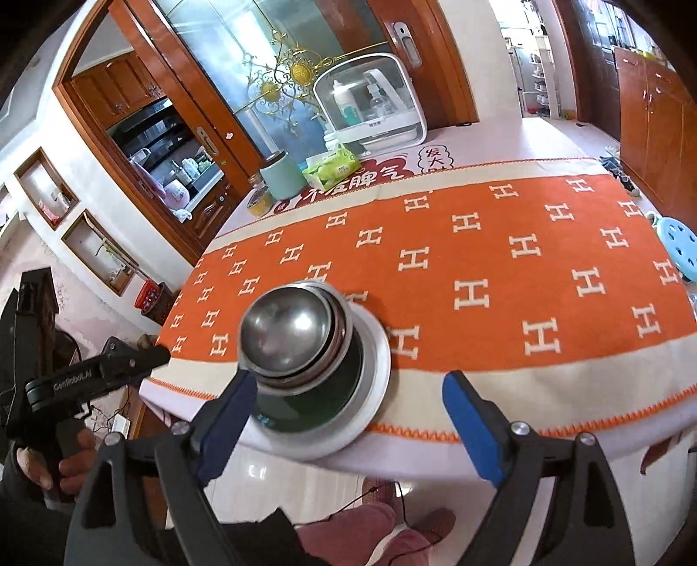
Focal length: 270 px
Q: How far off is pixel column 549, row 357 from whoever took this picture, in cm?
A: 22.7
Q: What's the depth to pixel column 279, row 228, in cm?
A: 64.5
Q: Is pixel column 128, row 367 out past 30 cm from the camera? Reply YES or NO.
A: NO
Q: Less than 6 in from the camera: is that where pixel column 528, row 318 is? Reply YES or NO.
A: NO
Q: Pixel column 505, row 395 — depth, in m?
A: 0.229
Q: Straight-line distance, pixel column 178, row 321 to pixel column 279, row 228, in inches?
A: 14.6
